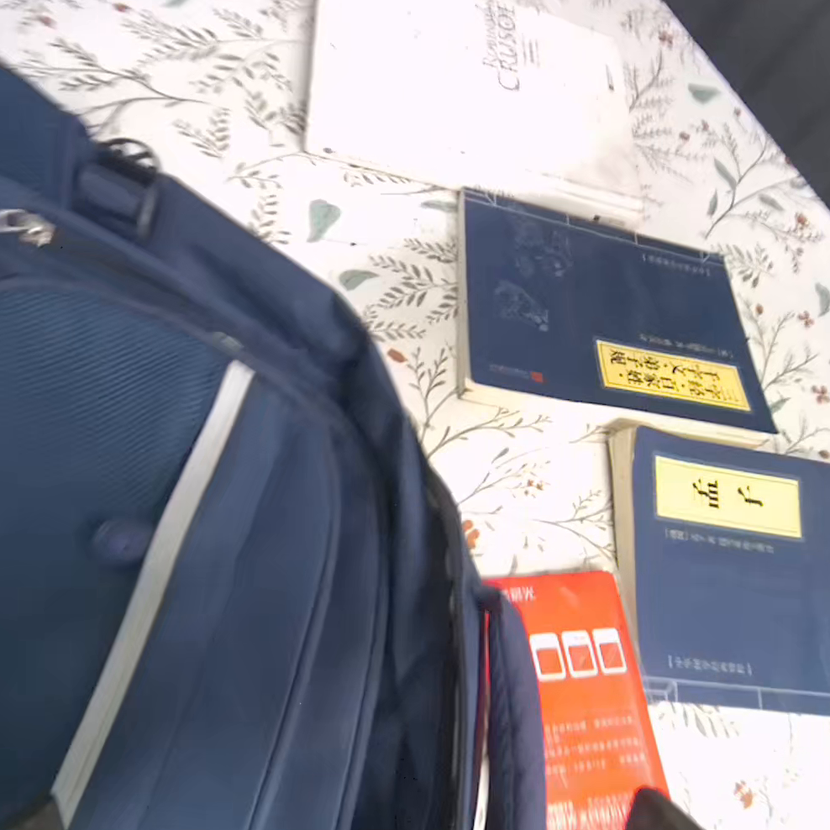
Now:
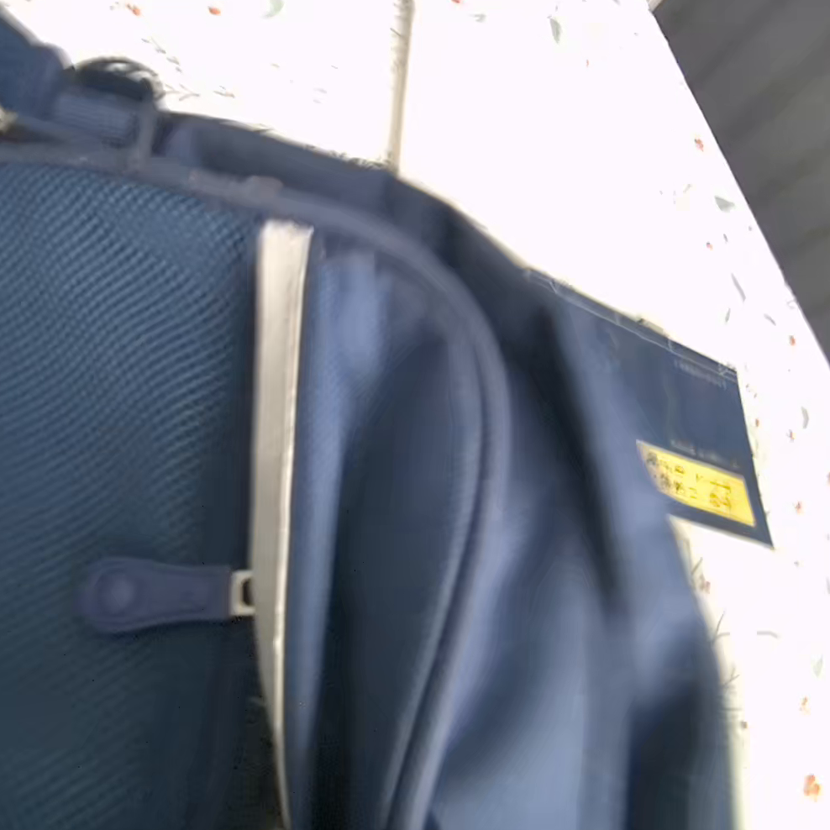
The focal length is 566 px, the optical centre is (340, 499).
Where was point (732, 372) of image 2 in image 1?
[718, 258]
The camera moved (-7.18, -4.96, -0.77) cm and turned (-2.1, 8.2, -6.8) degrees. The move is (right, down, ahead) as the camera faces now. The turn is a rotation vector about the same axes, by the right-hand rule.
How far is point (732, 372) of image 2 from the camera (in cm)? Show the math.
Same point in image 1: (718, 258)
Lens distortion: small, but non-square pixels can throw off triangulation
Depth by eye: about 40.7 cm
